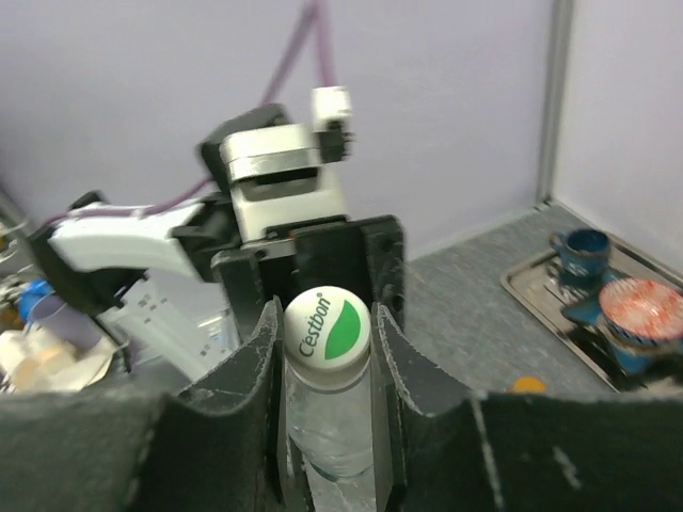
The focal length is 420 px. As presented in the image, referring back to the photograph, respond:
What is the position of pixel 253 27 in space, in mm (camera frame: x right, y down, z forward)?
(-132, -354, 638)

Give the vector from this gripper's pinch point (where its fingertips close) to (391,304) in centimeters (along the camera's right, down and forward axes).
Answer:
(3.0, 0.6, 8.2)

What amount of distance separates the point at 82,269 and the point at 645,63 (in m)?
0.866

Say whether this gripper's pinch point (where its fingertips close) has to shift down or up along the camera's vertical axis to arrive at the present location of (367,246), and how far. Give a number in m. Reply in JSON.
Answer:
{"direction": "up", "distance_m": 0.026}

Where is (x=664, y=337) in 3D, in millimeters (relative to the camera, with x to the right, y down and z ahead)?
(465, 116, 590)

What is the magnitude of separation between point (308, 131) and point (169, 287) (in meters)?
0.749

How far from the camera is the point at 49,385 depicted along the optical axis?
0.814 meters

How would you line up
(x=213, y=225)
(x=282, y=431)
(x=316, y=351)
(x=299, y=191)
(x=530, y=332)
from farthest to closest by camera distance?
1. (x=530, y=332)
2. (x=213, y=225)
3. (x=299, y=191)
4. (x=316, y=351)
5. (x=282, y=431)

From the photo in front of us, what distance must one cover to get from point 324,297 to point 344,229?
0.305 ft

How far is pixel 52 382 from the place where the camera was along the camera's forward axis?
81.8cm

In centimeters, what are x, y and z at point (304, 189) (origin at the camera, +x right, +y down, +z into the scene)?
(-1.9, -3.7, 22.7)

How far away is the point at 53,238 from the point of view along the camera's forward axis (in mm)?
426

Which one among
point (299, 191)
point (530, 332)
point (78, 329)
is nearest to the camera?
point (299, 191)

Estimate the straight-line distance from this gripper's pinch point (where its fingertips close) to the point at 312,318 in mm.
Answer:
12

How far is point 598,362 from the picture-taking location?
2.114ft

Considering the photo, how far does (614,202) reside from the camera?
2.719ft

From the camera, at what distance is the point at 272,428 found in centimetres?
8.0

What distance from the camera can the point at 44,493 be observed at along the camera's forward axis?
0.097 feet

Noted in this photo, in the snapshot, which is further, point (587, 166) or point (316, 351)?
point (587, 166)

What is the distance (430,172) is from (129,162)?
57.9 cm

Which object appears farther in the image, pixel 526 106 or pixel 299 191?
pixel 526 106

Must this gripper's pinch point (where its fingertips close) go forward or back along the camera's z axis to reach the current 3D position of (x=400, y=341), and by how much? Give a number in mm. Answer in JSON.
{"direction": "back", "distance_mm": 42}

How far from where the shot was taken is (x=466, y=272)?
860 millimetres

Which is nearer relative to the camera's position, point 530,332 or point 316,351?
point 316,351

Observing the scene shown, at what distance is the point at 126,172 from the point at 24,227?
0.591ft

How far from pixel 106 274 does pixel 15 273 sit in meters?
0.351

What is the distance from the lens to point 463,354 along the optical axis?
71.5 centimetres
